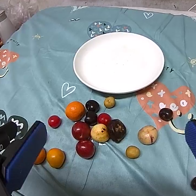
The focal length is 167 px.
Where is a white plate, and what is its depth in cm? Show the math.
Pixel: (118, 62)
Edge pixels: (73, 63), (164, 63)
Span in the image = 164 - 73 = 91 px
Actual span ~ 25.8 cm
Distance = focal length * actual span / span in the image = 167 * 25.8 / 91 = 47.3 cm
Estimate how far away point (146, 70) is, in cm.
46.4
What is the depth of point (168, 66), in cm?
46.4
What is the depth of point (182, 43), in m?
0.539
